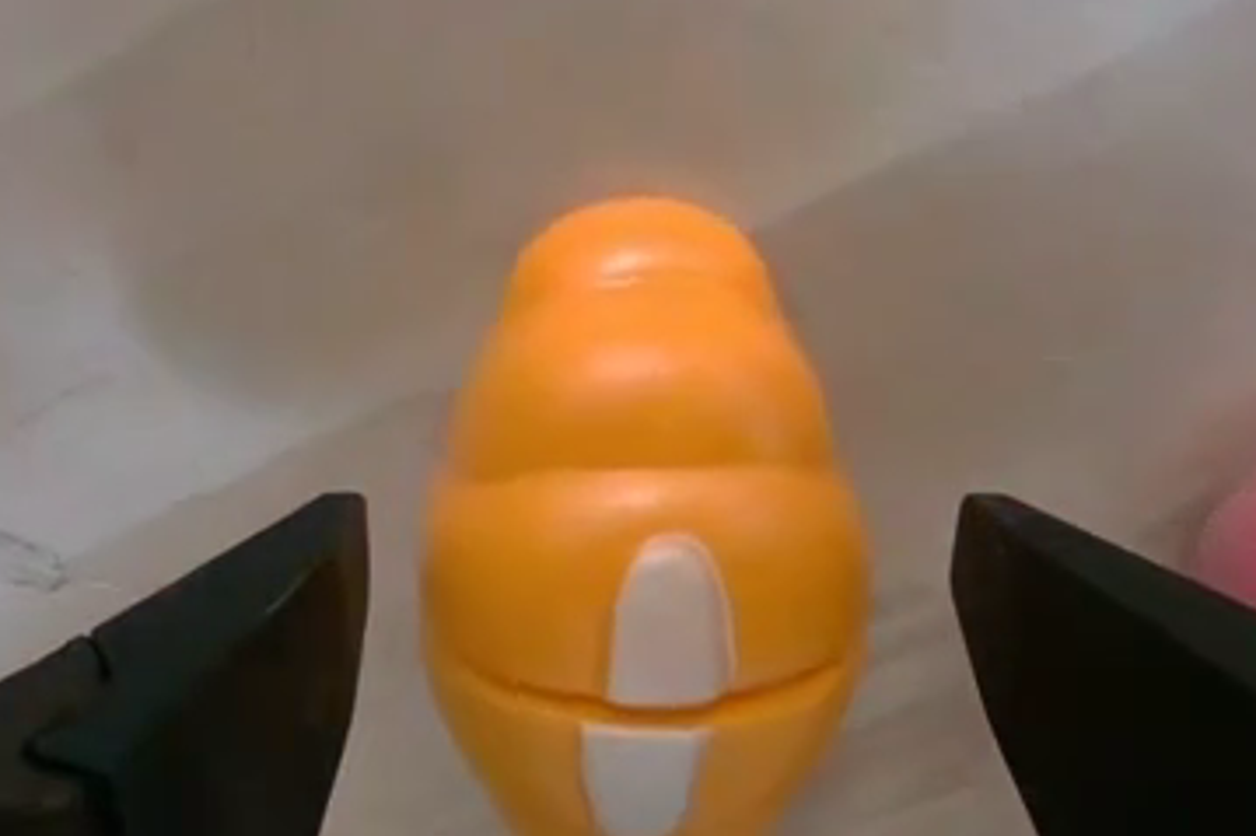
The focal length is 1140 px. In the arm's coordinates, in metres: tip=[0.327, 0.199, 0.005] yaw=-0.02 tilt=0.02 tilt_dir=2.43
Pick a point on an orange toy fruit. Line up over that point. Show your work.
Orange toy fruit: pixel (648, 571)
Spot straight below the gripper: (685, 554)
Gap right in the picture: about -0.004 m
Gap up in the picture: about 0.007 m
Picture right, in the arm's axes = (cos(yaw), sin(yaw)) = (cos(-0.02), sin(-0.02)) = (1.000, -0.020)
Picture up, in the arm's axes = (-sin(yaw), cos(yaw)) = (0.020, 1.000)
Move = gap right * picture right + gap up * picture up = -0.004 * (1.000, -0.020) + 0.007 * (0.020, 1.000) = (-0.004, 0.007) m
New position = tip + move = (0.327, 0.199) + (-0.004, 0.007) = (0.323, 0.206) m
Distance to move = sqrt((-0.004)^2 + 0.007^2) = 0.008 m
Lined up before the move (within 0.02 m)? 0.008 < 0.02, so yes
